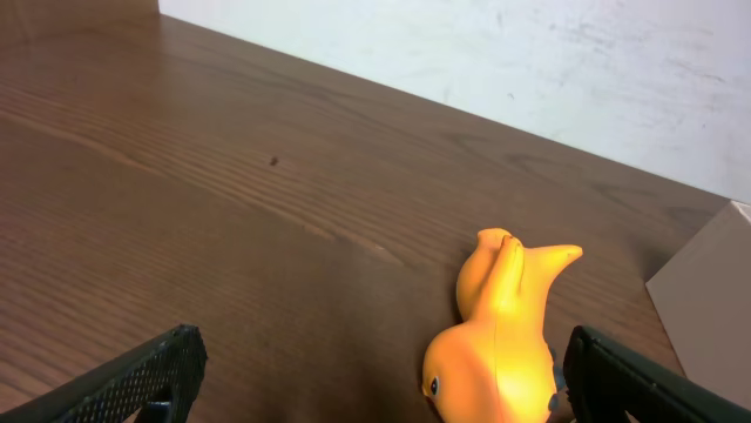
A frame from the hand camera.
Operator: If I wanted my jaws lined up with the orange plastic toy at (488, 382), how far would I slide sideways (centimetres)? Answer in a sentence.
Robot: Lining my fingers up with the orange plastic toy at (488, 382) takes a sideways move of 5.4 cm to the right.
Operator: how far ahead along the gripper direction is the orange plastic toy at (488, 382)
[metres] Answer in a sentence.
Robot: The gripper's remaining advance to be level with the orange plastic toy at (488, 382) is 0.059 m.
